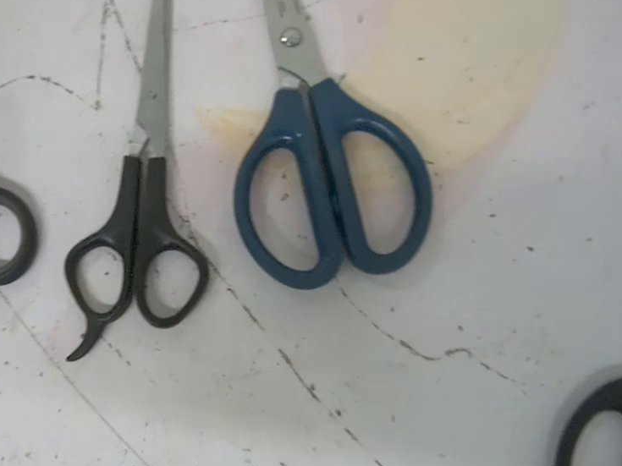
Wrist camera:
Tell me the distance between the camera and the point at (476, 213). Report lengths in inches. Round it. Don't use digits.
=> nine inches
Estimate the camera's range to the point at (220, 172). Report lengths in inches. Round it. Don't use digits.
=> nine inches
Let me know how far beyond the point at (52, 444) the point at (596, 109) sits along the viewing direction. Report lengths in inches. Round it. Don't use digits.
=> two inches
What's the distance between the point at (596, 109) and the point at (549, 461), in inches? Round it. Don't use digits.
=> five inches
